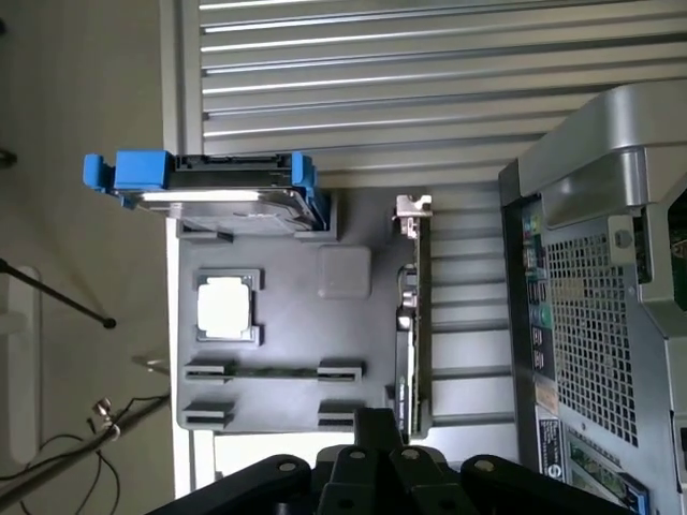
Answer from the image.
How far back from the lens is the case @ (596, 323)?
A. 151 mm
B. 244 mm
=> B
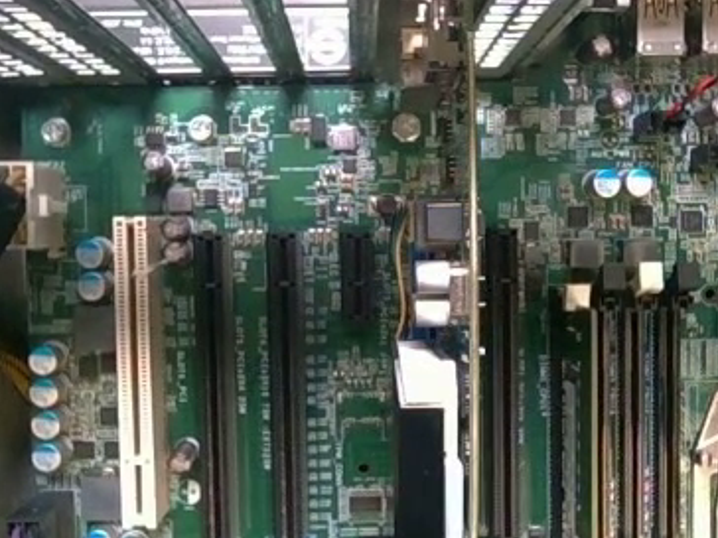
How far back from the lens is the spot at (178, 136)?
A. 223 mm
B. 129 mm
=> A
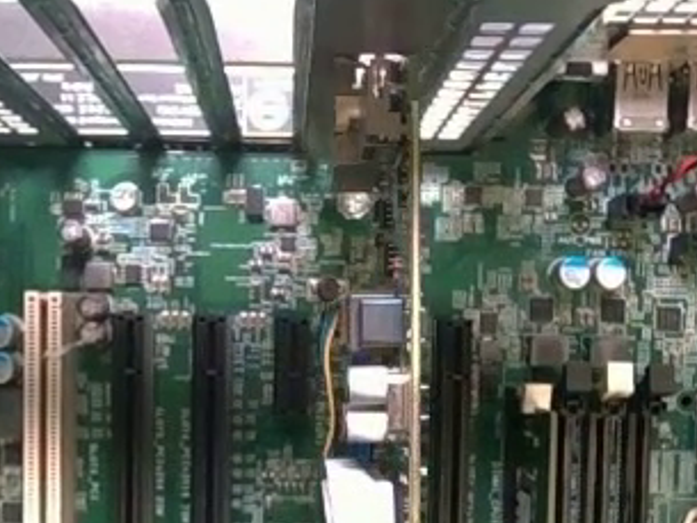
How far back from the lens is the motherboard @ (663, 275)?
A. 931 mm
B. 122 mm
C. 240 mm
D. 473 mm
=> C
